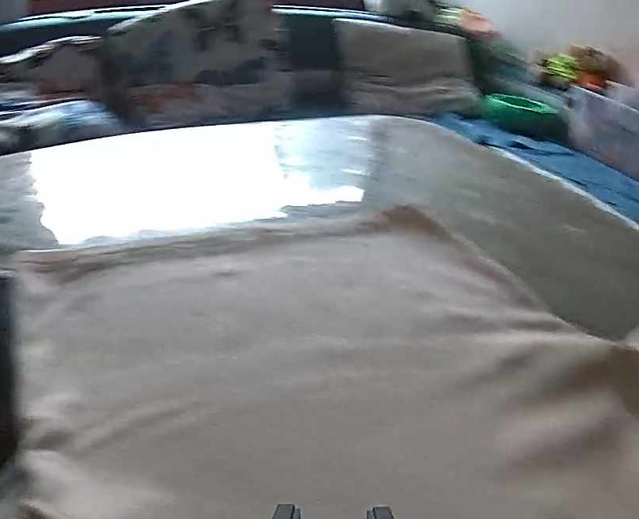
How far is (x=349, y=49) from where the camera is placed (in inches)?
89.02

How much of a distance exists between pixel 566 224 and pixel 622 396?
0.860 feet

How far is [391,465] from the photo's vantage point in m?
0.218

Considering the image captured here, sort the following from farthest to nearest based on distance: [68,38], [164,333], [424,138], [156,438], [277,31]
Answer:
[277,31] → [68,38] → [424,138] → [164,333] → [156,438]

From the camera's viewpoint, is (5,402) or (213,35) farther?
(213,35)

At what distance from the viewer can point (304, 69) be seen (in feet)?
7.373

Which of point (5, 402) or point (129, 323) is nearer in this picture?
point (5, 402)

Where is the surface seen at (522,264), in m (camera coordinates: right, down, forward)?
(0.145, 0.000, 0.404)

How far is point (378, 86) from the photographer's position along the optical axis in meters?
2.258

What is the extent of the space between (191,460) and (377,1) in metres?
2.574

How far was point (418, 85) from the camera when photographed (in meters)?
2.293

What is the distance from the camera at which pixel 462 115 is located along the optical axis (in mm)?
2255

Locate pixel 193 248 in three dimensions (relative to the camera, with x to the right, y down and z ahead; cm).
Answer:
(-7.9, -0.8, 36.6)

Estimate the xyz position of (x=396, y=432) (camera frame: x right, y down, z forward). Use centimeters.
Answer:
(3.2, 7.1, 23.5)

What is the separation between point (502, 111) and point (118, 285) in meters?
2.101

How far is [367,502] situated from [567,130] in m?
2.267

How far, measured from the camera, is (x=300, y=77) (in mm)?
2244

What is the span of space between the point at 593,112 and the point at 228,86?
4.331 feet

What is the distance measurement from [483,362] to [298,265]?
5.11 inches

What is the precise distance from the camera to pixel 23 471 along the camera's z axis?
202 millimetres

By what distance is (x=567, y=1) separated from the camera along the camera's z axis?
2.283 metres

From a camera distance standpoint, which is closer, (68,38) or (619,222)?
(619,222)

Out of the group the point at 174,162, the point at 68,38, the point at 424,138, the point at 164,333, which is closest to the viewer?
the point at 164,333
